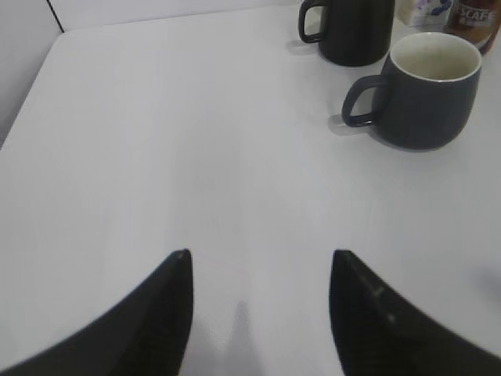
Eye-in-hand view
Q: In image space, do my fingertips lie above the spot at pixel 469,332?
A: yes
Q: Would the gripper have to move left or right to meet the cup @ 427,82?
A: right
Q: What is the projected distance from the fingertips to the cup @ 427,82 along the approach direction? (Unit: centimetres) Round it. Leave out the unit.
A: 23
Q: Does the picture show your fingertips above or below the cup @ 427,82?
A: below
